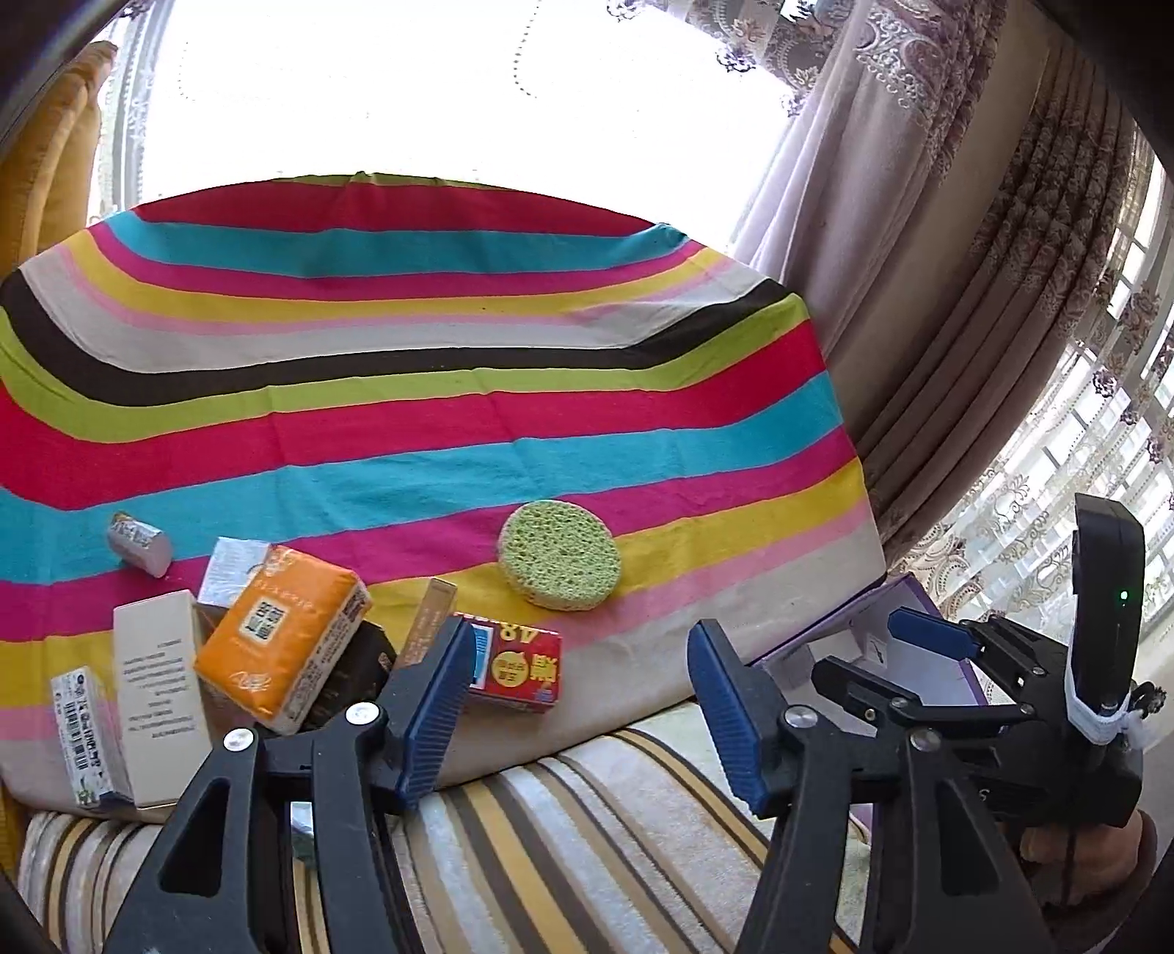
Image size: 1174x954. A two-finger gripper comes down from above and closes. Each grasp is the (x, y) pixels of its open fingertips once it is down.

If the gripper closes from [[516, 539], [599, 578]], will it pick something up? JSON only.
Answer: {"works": false, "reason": "too_narrow"}

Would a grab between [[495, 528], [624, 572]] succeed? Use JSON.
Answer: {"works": true}

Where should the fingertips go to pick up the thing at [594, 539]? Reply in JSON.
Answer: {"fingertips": [[492, 528], [622, 589]]}

